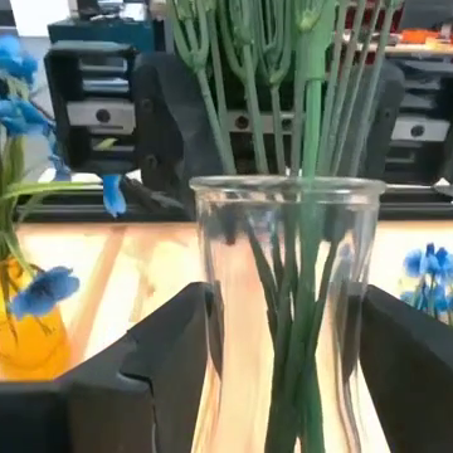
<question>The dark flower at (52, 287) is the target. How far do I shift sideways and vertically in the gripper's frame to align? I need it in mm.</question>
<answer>left by 106 mm; down by 41 mm</answer>
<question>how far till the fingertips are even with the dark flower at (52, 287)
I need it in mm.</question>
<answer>79 mm</answer>
